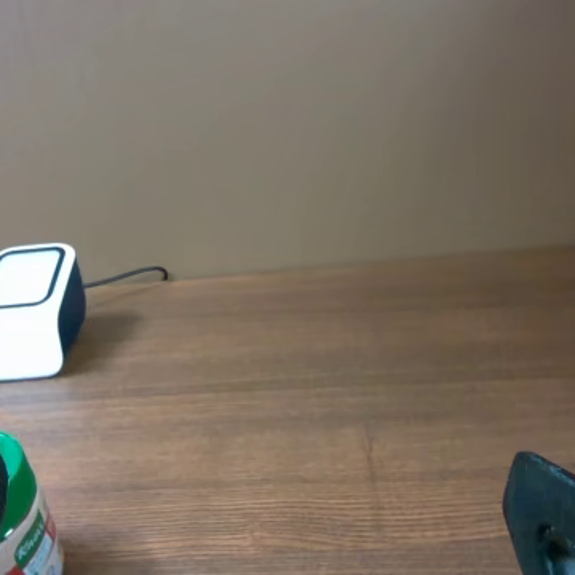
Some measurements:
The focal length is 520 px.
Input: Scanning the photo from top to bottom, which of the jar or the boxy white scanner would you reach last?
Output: The jar
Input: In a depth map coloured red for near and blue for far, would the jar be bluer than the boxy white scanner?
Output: No
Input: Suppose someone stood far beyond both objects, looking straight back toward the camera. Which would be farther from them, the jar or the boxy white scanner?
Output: The jar
